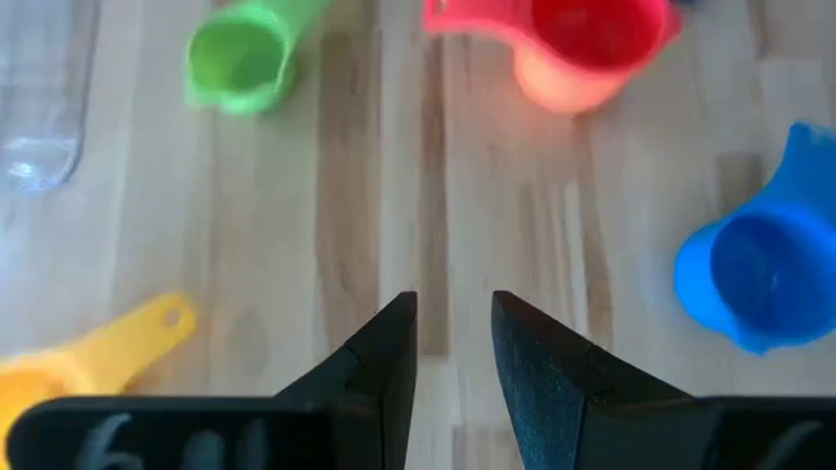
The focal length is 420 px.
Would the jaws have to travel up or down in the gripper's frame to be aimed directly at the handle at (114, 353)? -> It's down.
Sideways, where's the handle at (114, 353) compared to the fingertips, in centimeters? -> 18.0 centimeters left or so.
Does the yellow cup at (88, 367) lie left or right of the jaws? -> It's left for the yellow cup at (88, 367).
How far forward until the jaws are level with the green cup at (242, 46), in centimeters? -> That'd be 21.6 centimeters.
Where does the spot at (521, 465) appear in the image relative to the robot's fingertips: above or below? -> The spot at (521, 465) appears below the robot's fingertips in the image.
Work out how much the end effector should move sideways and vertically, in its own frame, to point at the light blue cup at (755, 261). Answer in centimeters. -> It's 20.0 centimeters right and 4.8 centimeters down.
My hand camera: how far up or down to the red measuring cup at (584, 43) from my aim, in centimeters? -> 8.3 centimeters up relative to the gripper axis.
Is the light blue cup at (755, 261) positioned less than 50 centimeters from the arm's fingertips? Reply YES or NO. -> YES.
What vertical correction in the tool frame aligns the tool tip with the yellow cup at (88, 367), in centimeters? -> 8.8 centimeters down.
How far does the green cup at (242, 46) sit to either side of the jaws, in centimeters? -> Approximately 13.2 centimeters left.
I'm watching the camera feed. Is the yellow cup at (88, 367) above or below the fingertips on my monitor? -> The yellow cup at (88, 367) appears below the fingertips in the image.
